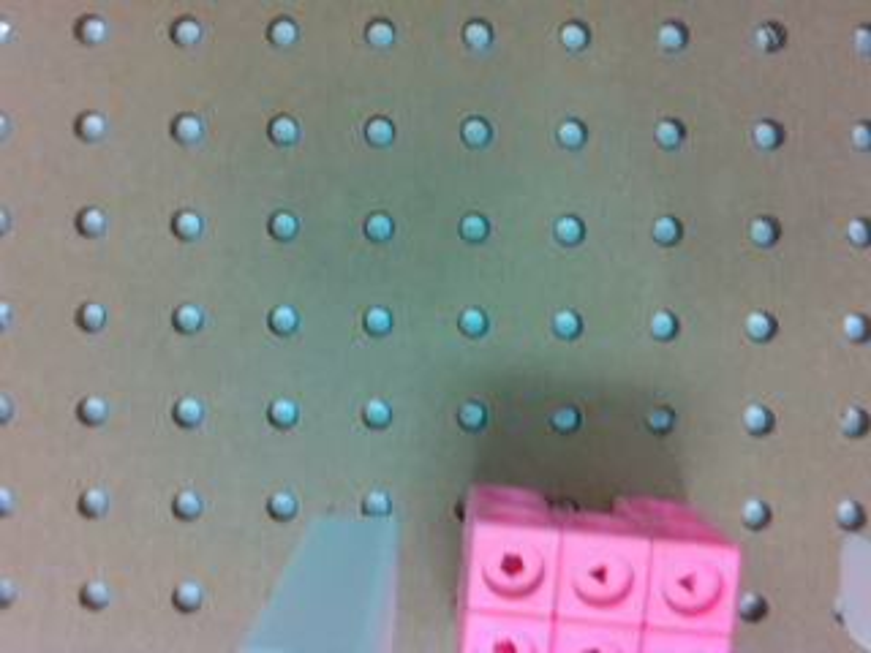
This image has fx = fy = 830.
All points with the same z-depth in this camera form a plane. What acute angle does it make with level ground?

3 degrees

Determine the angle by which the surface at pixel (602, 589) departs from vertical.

83 degrees

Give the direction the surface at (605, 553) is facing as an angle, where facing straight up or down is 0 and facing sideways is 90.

20 degrees

